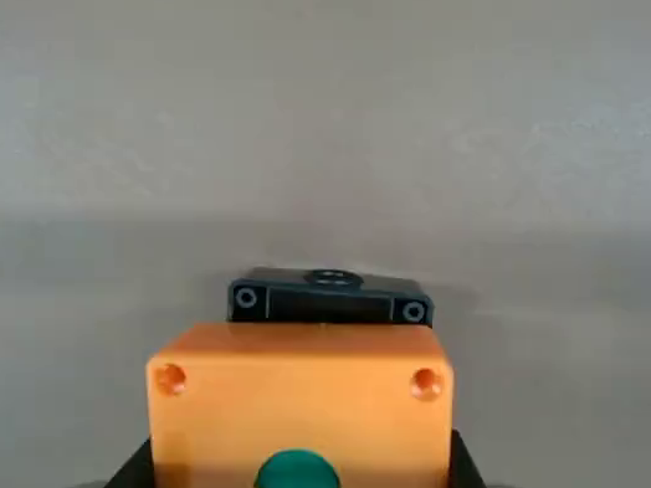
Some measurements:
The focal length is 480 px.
how far to strafe and how far to raise or lower to aim at the flat black block
Answer:
1 cm right; 5 cm up
How far should I advance the hand so its fingertips are level with the flat black block?
Answer:
1 cm
from the fingertips, is the orange button box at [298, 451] under 1.6 cm away
(yes/no)
Answer:
no
Would you say the green button is less than 6.4 cm from the gripper's fingertips? (yes/no)
Answer:
yes
